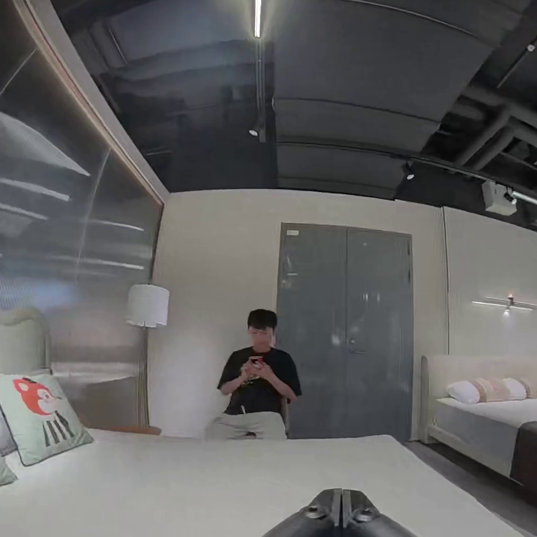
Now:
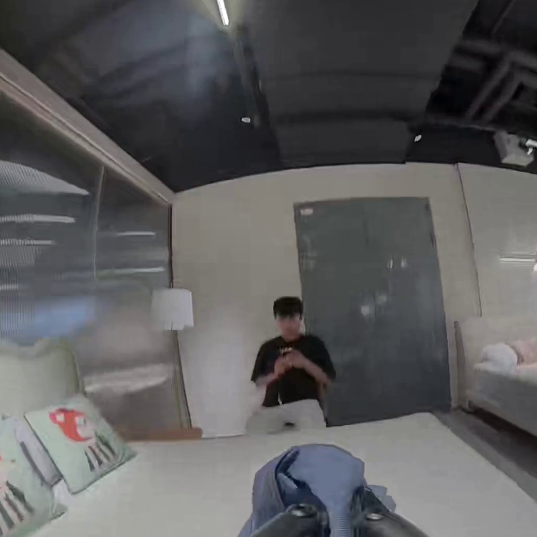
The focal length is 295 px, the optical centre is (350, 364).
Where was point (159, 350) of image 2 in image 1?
[127, 348]
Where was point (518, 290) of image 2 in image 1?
[486, 333]
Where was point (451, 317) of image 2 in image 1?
[419, 352]
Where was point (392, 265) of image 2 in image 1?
[367, 297]
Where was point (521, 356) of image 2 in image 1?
[484, 394]
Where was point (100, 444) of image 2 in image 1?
[59, 422]
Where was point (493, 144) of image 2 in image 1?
[480, 192]
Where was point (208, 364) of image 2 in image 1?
[174, 369]
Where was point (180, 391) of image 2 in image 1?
[142, 390]
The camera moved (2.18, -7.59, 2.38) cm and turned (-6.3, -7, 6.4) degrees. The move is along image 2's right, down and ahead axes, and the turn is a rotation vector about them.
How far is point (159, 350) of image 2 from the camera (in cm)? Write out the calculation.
Same point in image 1: (127, 348)
Lens distortion: too large to triangulate
Estimated depth ≈ 239.6 cm
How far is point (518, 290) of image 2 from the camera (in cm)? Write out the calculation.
Same point in image 1: (486, 333)
Lens distortion: too large to triangulate
Estimated depth ≈ 300.2 cm
